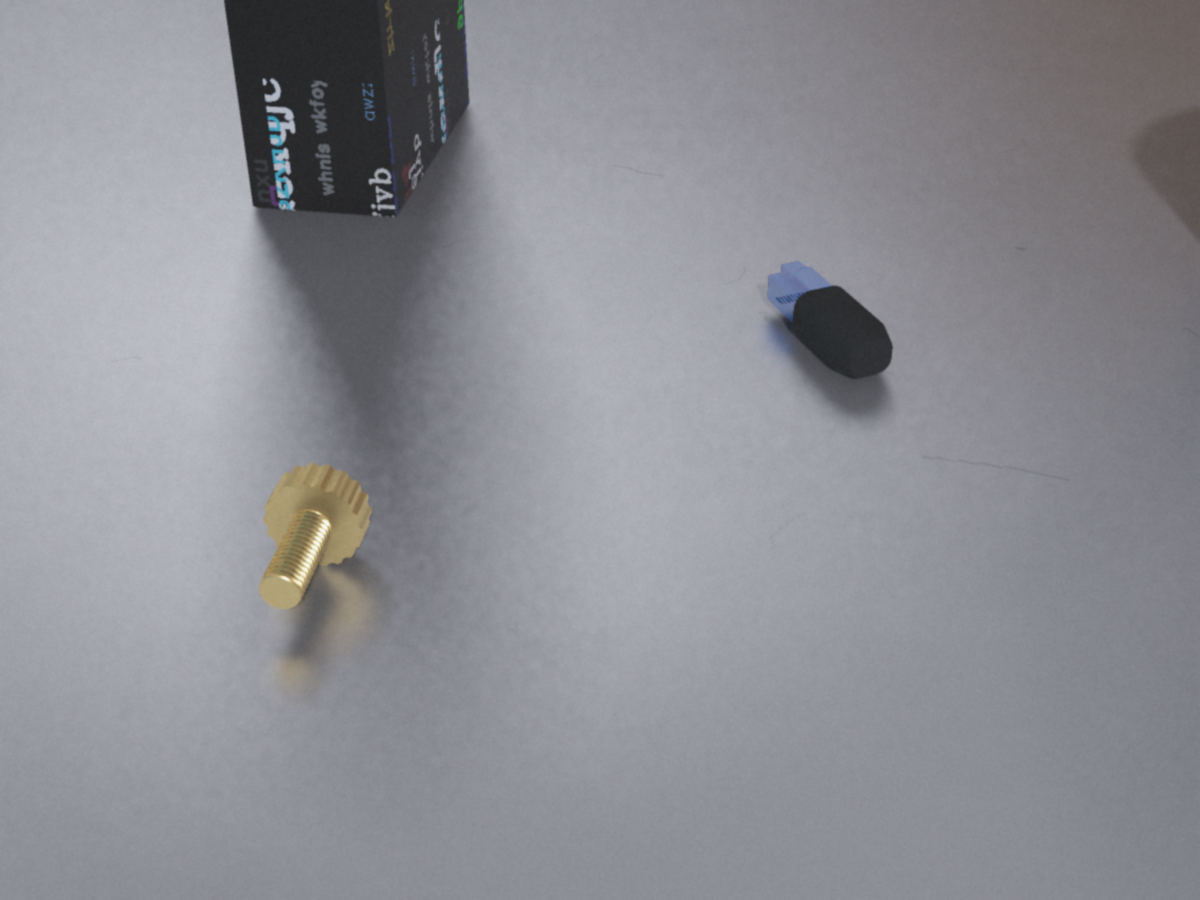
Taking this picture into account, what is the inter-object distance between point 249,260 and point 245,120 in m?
0.041

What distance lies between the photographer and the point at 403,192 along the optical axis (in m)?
0.433

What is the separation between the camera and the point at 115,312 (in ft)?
1.263

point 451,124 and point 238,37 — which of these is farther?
point 451,124

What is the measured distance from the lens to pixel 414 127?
438mm

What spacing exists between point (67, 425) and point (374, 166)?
120 millimetres

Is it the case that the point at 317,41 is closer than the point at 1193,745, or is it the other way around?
the point at 1193,745

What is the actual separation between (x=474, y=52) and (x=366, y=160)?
5.30 inches

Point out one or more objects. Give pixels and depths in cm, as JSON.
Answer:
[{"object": "plug", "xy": [831, 321], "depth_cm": 35.5}]

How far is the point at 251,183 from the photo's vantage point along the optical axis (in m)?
0.430

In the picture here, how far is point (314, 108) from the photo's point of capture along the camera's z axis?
0.414m

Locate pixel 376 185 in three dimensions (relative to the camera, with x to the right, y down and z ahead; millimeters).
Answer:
(-61, -72, 424)

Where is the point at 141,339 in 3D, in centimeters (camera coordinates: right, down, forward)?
(-11.0, -2.6, 37.3)

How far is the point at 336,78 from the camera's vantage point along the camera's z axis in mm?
409

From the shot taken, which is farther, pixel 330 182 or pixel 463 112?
pixel 463 112

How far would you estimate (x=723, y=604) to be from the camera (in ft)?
0.949

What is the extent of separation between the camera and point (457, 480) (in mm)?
323

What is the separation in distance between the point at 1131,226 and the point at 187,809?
296 mm
